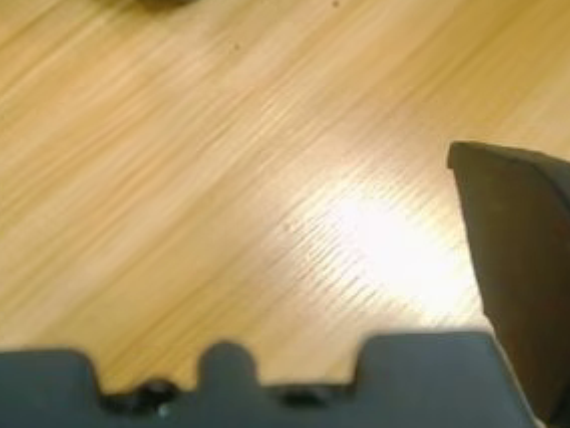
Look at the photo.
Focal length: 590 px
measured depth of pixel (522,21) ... 32.7 cm
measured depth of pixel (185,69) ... 27.8 cm
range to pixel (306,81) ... 29.2 cm
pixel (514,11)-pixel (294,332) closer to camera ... pixel (294,332)
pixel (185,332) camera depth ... 25.7 cm
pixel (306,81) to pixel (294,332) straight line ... 11.9 cm
